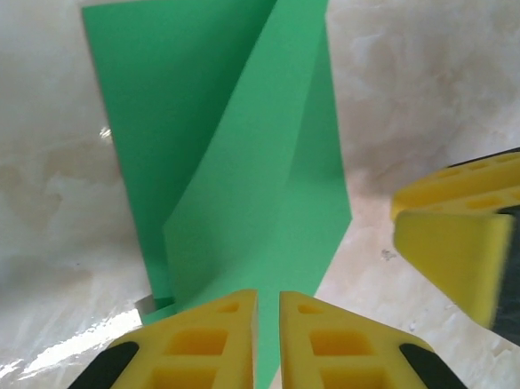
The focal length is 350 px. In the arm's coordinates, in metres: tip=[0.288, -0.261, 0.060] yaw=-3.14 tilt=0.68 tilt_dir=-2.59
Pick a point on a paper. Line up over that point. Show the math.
Paper: at (211, 123)
Spot straight below the gripper: (210, 265)
Offset right in the picture ≈ 0.005 m
Offset up in the picture ≈ 0.050 m
Picture right, in the arm's axes = (cos(yaw), sin(yaw)) = (cos(-3.14), sin(-3.14)) = (-1.000, -0.002)
Picture up, in the arm's axes = (-sin(yaw), cos(yaw)) = (0.002, -1.000)
Move = offset right * picture right + offset up * picture up = 0.005 * (-1.000, -0.002) + 0.050 * (0.002, -1.000) = (-0.005, -0.050) m
Goal = tip + move = (0.288, -0.261) + (-0.005, -0.050) = (0.283, -0.311) m
Length of the move = sqrt((-0.005)^2 + (-0.050)^2) = 0.050 m
Lined up before moving (within 0.02 m)? 0.050 >= 0.02, so no
